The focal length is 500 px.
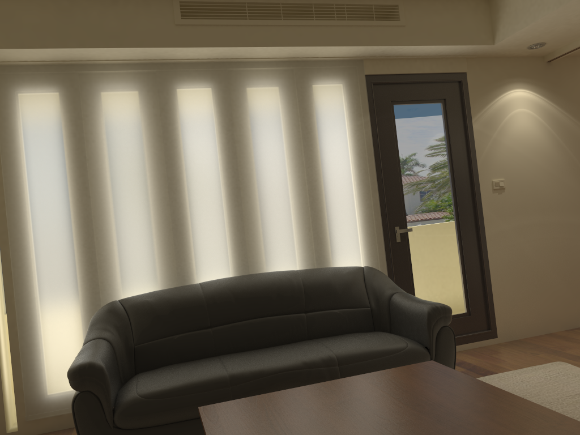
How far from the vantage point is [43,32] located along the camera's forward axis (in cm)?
335

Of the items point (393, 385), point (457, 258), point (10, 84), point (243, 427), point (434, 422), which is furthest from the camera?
point (457, 258)

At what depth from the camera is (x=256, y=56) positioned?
395cm

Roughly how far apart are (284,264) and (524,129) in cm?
263

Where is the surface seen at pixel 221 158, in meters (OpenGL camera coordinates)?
(-0.53, 0.46, -3.91)

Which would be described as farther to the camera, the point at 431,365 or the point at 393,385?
the point at 431,365

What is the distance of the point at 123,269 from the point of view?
368 centimetres

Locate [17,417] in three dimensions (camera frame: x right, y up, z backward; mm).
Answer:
(-1879, -1379, -3460)

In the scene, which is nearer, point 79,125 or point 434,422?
point 434,422

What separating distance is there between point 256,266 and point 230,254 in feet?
0.74

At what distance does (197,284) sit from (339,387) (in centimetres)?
158

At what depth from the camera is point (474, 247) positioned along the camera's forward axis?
4524 mm

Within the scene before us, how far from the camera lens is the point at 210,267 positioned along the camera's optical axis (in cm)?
384

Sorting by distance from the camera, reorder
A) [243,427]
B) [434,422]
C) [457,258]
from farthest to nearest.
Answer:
1. [457,258]
2. [243,427]
3. [434,422]

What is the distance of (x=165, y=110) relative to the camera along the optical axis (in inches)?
150

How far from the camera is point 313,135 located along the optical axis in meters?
4.12

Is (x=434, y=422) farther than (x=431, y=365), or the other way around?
(x=431, y=365)

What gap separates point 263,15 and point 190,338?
8.32 feet

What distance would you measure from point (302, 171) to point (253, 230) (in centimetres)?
63

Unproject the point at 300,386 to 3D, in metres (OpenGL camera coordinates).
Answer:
(0.06, -0.98, -2.91)

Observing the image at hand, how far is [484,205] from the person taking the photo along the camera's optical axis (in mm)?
4548

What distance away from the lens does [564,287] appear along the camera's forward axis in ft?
15.5

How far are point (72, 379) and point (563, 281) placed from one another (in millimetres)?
4279
